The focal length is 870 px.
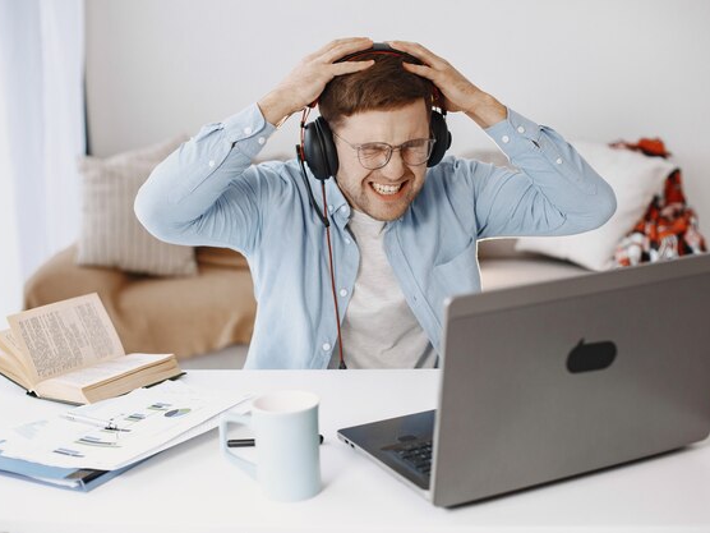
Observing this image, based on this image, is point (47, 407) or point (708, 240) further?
point (708, 240)

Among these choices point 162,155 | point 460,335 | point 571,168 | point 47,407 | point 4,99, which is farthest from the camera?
point 162,155

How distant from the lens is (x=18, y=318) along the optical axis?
134cm

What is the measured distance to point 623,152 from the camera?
327cm

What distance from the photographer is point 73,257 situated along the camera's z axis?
3.08m

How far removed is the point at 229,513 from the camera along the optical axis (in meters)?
0.96

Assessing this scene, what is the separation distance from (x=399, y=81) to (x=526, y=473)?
795mm

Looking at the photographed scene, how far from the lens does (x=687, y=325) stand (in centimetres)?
99

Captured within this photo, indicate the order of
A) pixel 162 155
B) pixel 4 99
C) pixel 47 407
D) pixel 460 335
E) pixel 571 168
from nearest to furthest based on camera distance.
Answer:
pixel 460 335, pixel 47 407, pixel 571 168, pixel 4 99, pixel 162 155

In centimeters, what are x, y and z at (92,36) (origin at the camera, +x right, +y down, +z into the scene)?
(-112, -98, 371)

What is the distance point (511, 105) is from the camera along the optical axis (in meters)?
3.64

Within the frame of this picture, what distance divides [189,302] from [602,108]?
1889 mm

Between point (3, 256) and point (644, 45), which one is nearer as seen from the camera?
point (3, 256)

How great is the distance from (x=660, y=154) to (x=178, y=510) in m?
2.87

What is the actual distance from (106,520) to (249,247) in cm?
79

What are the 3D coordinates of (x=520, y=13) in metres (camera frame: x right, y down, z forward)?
(0.68, -1.04, 3.57)

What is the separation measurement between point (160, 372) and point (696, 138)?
9.33 feet

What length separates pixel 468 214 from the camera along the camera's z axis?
68.2 inches

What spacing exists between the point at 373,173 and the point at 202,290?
163cm

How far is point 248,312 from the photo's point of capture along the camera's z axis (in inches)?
119

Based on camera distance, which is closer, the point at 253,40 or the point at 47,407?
the point at 47,407

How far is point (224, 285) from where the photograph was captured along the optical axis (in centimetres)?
310

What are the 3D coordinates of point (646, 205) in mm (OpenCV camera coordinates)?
(1058, -222, 3136)
